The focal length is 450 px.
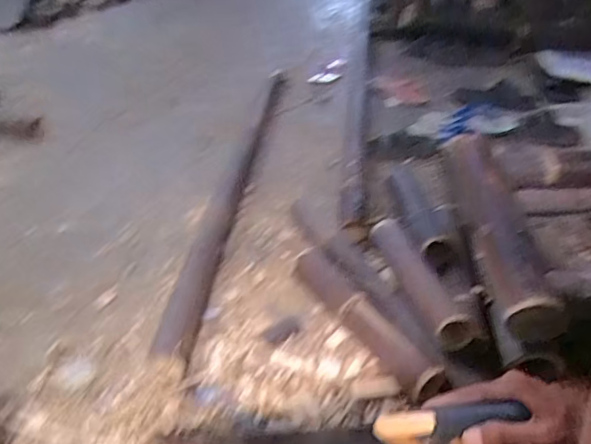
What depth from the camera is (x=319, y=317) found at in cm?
79.3

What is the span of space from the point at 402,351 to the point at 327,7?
1.855m

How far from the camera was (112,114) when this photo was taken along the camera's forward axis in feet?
4.315

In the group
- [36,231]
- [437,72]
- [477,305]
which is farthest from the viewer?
[437,72]

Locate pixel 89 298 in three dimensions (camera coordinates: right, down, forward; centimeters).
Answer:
(-37.1, 13.7, 81.4)

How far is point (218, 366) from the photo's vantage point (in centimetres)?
69.4

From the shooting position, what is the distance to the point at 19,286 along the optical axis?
0.804 m

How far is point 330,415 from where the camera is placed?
2.094 ft

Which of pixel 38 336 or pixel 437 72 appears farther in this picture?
pixel 437 72

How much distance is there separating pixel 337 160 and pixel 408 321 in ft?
2.002

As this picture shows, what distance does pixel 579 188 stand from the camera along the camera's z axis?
2.900 ft

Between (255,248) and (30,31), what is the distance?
45.90 inches

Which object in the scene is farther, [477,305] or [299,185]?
[299,185]

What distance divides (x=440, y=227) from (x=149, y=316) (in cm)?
57.5

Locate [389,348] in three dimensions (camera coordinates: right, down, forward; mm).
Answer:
(145, 196, 699)

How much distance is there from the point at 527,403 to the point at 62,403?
1.966 feet

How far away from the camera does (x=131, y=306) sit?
2.636ft

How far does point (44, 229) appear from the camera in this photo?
2.956ft

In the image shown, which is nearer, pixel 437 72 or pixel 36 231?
pixel 36 231

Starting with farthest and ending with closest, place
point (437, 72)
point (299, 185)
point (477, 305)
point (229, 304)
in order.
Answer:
1. point (437, 72)
2. point (299, 185)
3. point (229, 304)
4. point (477, 305)

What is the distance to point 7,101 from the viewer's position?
3.610 feet

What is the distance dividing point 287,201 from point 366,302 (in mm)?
393

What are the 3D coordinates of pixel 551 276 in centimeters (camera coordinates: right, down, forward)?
(35.9, 7.6, 63.4)
